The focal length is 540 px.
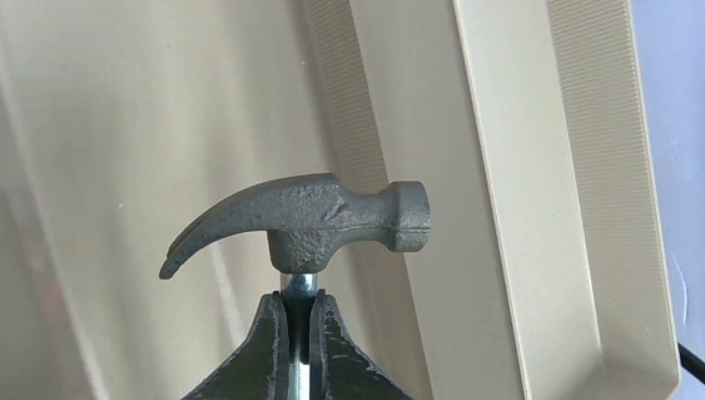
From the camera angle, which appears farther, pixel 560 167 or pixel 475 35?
pixel 560 167

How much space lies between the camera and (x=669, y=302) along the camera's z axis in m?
0.311

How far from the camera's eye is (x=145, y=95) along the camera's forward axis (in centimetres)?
21.1

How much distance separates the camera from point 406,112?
20.4 centimetres

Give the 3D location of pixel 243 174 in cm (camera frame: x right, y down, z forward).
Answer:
(-4.9, -1.1, 23.9)

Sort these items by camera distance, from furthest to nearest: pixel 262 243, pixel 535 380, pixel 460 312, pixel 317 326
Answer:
pixel 535 380, pixel 262 243, pixel 460 312, pixel 317 326

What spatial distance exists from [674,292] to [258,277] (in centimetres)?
51.9

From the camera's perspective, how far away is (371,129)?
0.238 meters

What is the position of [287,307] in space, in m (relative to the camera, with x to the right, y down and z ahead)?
(-0.016, 0.026, 0.128)

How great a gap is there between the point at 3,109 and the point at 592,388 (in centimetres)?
33.0

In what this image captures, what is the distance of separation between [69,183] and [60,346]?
6.2 centimetres

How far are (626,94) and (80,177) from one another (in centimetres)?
27.2

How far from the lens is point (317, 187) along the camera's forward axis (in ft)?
0.416

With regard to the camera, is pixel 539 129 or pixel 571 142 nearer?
pixel 539 129

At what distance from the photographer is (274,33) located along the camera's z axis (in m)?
0.257

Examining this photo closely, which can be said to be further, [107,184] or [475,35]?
[475,35]

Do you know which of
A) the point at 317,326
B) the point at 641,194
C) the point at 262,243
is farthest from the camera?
the point at 641,194

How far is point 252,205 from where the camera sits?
124 mm

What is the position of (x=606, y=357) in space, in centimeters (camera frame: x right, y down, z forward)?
(15.6, 9.8, 33.9)

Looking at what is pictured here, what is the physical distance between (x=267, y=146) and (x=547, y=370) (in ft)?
0.630

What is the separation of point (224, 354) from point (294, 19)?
0.158m

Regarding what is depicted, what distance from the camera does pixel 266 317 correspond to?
12.0 cm

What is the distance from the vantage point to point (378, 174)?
238mm
